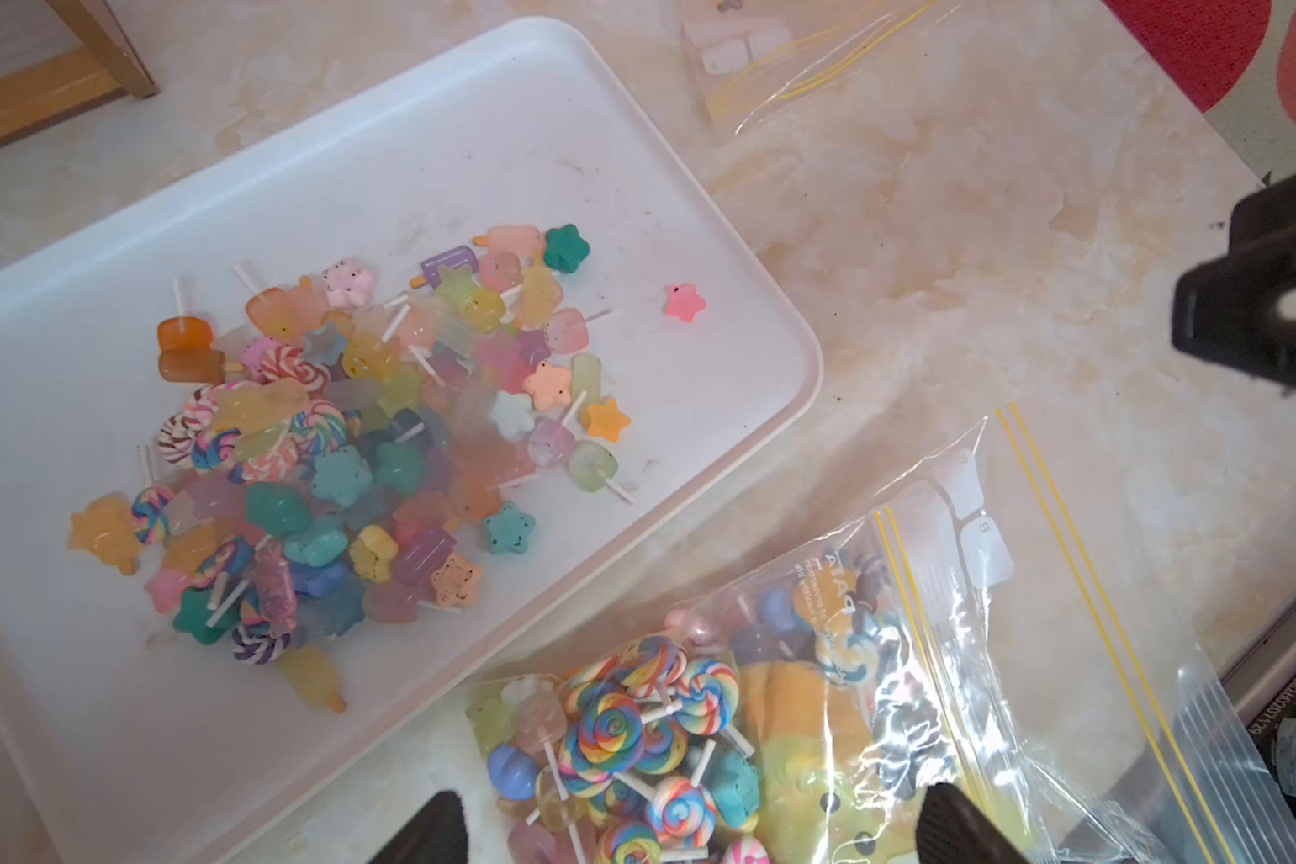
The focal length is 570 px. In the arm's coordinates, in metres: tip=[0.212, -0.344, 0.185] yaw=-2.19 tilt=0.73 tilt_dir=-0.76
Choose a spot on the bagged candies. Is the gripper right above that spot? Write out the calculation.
Bagged candies: at (639, 744)
Where the gripper would land: (646, 724)
Offset right in the picture: about -0.003 m
Offset up in the picture: about -0.007 m
Picture right, in the arm's axes = (cos(yaw), sin(yaw)) = (cos(-2.19), sin(-2.19)) = (-0.580, -0.814)
Picture up, in the arm's axes = (-sin(yaw), cos(yaw)) = (0.814, -0.580)
Move = offset right * picture right + offset up * picture up = -0.003 * (-0.580, -0.814) + (-0.007) * (0.814, -0.580) = (-0.004, 0.007) m
Goal = tip + move = (0.212, -0.344) + (-0.004, 0.007) = (0.208, -0.337) m
Distance to move = sqrt((-0.004)^2 + 0.007^2) = 0.008 m
Lined up (within 0.02 m)? 0.008 < 0.02, so yes
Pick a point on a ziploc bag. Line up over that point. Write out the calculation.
Ziploc bag: at (848, 698)
Where the gripper would land: (646, 724)
Offset right in the picture: about 0.078 m
Offset up in the picture: about 0.008 m
Picture right, in the arm's axes = (cos(yaw), sin(yaw)) = (cos(-2.19), sin(-2.19)) = (-0.580, -0.814)
Picture up, in the arm's axes = (-sin(yaw), cos(yaw)) = (0.814, -0.580)
Move = offset right * picture right + offset up * picture up = 0.078 * (-0.580, -0.814) + 0.008 * (0.814, -0.580) = (-0.039, -0.068) m
Goal = tip + move = (0.212, -0.344) + (-0.039, -0.068) = (0.173, -0.412) m
Distance to move = sqrt((-0.039)^2 + (-0.068)^2) = 0.078 m
Already lined up (within 0.02 m)? 0.078 >= 0.02, so no
